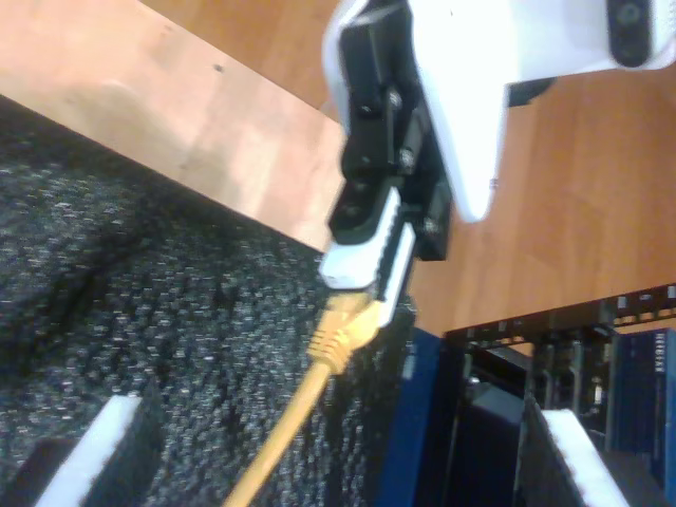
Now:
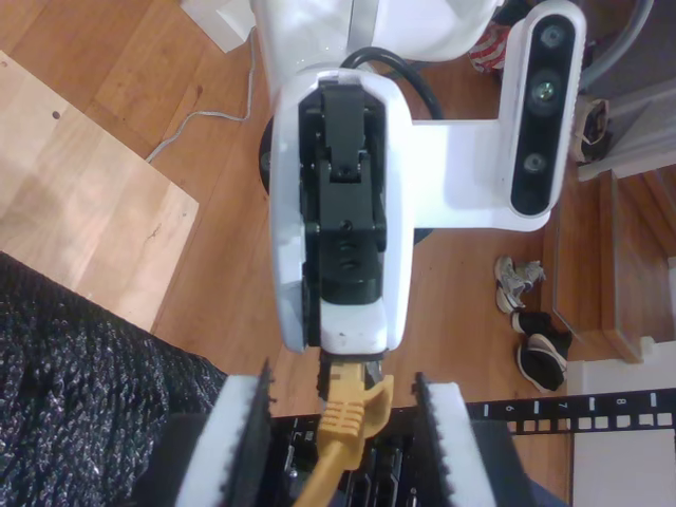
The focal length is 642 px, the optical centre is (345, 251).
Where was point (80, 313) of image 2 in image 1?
[255, 234]
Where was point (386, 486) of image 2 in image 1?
[566, 378]
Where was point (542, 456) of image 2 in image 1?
out of view
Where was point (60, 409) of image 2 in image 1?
[247, 318]
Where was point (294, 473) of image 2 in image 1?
[474, 381]
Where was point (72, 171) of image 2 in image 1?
[237, 117]
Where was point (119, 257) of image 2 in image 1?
[287, 191]
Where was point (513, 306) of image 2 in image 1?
out of view
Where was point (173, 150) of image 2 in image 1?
[337, 110]
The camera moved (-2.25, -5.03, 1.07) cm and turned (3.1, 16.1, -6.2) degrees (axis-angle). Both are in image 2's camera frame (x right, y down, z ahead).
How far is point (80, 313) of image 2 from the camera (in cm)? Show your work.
Match in image 1: (255, 234)
Lens distortion: small
Corrected for the turn = (255, 234) rotated by (-3.1, -16.1, 6.2) degrees = (59, 248)
Shift in y = 248 - 313 = -65 px
Pixels from centre = 248 - 251 = -3 px
Depth = (focal length · move down - pixels from centre · move ahead) / shift = (642 · (-5.03) - (-3) · 1.07) / (-65) = (-3229.26 - (-3.21)) / (-65) = -3226.05 / (-65) = 49.6 cm
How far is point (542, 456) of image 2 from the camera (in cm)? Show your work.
Match in image 1: out of view, so can't triangulate
Depth ≈ 262.7 cm
